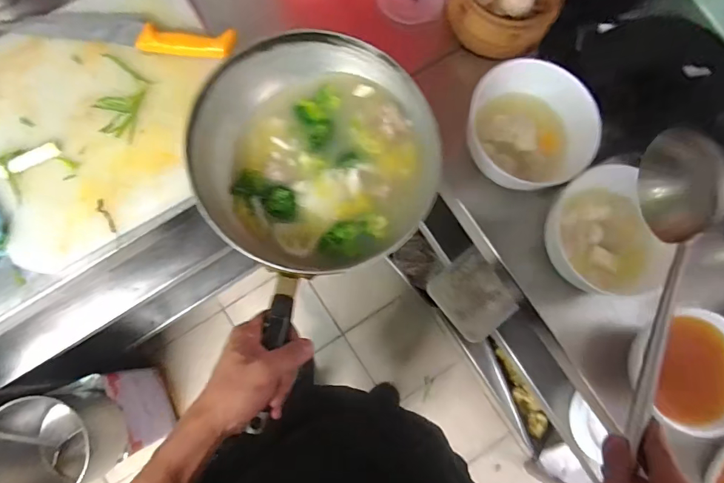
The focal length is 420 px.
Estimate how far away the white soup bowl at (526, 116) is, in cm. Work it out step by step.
Opposite edges: (466, 126), (602, 126)
True span ≈ 19.8 cm
Apparent span = 602 - 466 = 136 px
Distance = focal length × true span / apparent span = 420 × 19.8 / 136 = 61.1 cm
